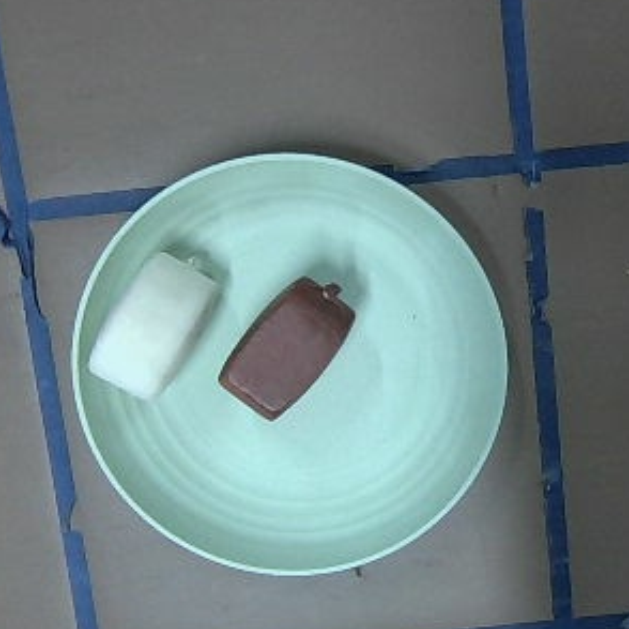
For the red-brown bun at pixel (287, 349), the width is 3.8 centimetres.
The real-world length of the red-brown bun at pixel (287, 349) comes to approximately 6.7 centimetres.
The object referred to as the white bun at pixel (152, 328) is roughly 6.5 centimetres long.
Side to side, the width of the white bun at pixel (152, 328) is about 3.8 centimetres.
